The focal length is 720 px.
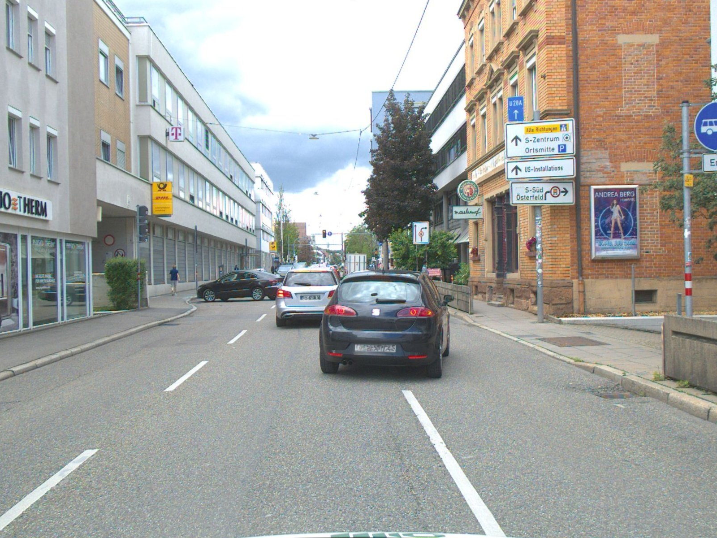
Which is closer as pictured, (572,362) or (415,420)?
(415,420)

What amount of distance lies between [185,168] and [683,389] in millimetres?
42133

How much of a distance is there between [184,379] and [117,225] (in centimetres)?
2875

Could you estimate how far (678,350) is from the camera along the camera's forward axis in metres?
8.99

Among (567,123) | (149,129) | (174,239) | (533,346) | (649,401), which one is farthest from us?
(174,239)

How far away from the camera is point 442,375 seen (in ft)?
31.8

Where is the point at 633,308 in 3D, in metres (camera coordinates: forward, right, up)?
(19.10, 7.22, -0.99)

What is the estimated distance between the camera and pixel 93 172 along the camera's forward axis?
2361cm

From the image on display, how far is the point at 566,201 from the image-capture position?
18905mm

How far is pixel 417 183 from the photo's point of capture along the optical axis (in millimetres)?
47285

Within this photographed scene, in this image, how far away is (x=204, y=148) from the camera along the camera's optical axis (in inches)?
2151

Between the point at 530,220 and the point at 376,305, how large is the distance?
13.0m

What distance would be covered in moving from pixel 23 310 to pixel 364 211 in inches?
2010

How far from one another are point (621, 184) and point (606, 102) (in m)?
2.14

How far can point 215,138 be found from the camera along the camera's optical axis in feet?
197

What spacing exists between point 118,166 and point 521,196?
74.4 feet

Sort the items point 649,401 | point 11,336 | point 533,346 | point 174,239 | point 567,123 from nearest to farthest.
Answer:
1. point 649,401
2. point 533,346
3. point 11,336
4. point 567,123
5. point 174,239

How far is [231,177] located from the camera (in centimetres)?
7109

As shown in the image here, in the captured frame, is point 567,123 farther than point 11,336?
Yes

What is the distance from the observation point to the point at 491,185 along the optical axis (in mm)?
26476

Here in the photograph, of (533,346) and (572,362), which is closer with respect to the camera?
(572,362)

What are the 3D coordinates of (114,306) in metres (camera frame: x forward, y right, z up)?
(28.53, -9.68, -1.41)

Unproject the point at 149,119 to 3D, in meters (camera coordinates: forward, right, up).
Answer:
(37.38, -10.85, 7.38)
